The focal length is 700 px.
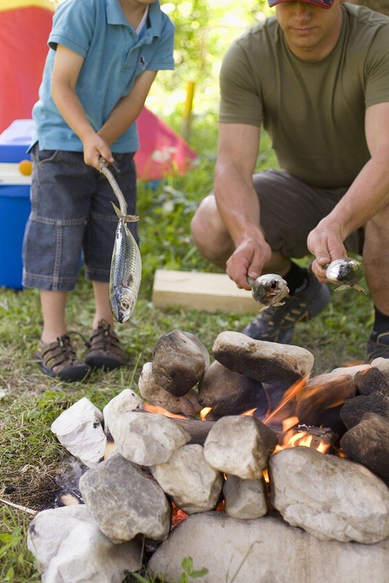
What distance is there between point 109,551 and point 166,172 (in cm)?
356

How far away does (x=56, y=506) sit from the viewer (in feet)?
6.04

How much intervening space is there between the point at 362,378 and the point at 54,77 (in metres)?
1.50

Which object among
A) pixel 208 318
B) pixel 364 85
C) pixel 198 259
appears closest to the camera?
pixel 364 85

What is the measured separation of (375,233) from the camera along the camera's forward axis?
2530mm

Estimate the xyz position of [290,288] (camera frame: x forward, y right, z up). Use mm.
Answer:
(2975, 408, 12)

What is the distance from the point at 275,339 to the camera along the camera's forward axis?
2.88 metres

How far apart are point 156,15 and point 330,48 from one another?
68 centimetres

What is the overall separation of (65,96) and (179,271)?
4.77 feet

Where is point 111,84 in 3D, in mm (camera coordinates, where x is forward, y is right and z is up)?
(2650, -316, 790)

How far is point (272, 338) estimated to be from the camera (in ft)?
9.45

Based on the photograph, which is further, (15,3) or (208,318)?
(15,3)

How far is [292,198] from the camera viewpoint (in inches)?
112

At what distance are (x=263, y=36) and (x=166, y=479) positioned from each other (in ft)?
5.72

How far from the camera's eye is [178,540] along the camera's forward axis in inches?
63.3

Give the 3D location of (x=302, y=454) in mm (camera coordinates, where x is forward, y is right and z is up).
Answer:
(1609, 249, -375)

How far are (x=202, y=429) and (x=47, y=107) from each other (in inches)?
58.0

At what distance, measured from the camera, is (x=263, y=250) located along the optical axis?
232cm

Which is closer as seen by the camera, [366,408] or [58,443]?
[366,408]

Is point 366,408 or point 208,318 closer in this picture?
point 366,408

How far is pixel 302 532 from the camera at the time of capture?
1.57m

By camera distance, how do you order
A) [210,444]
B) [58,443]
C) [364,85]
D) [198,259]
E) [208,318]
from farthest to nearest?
[198,259]
[208,318]
[364,85]
[58,443]
[210,444]

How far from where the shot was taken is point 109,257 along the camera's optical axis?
2.86 meters
